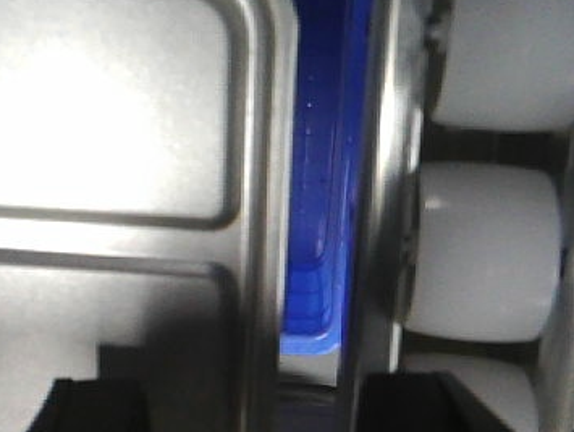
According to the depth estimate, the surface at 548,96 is 0.136 metres from the camera.
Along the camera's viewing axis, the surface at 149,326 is 0.136 metres out.
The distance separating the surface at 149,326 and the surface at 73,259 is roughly 0.017 metres.
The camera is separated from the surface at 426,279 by 0.142 metres.
